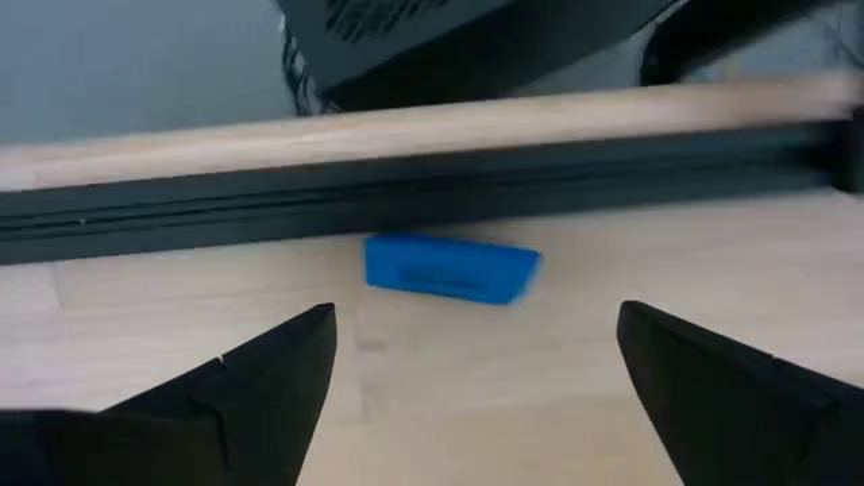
the blue eraser seen at (452,267) overall length	5 centimeters
camera depth of the blue eraser seen at (452,267)	13 centimeters
